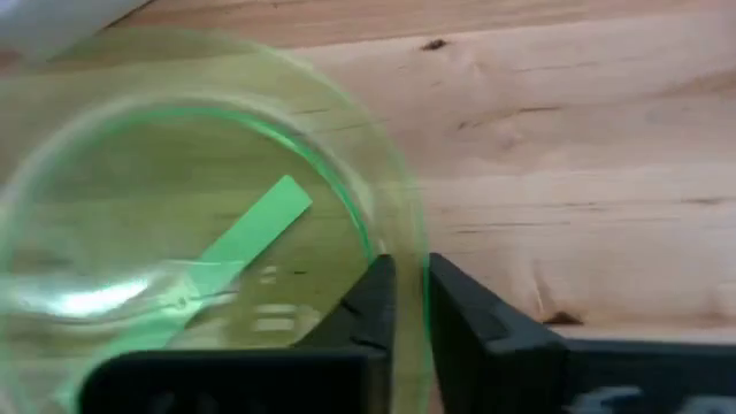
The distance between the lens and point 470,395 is 2.7 in.
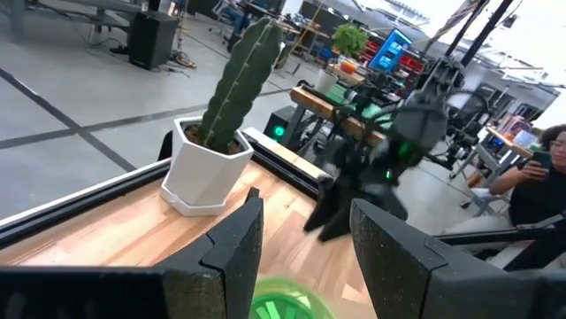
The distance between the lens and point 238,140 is 21.7 in.
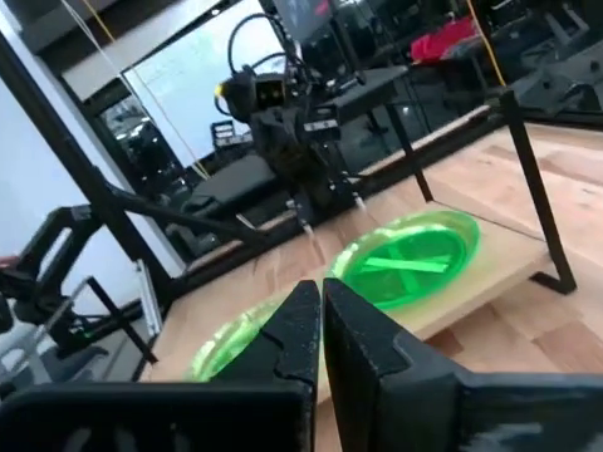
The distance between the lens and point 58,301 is 31.6 in.
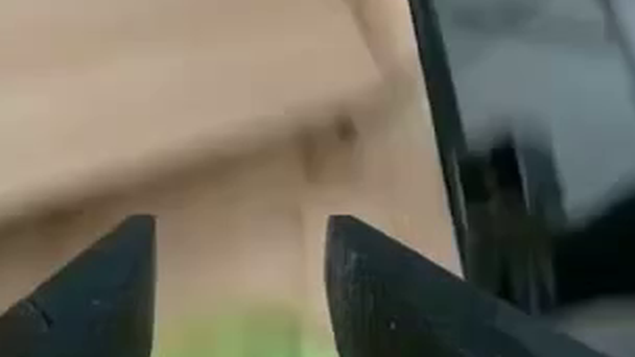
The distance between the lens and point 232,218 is 13.1 in.
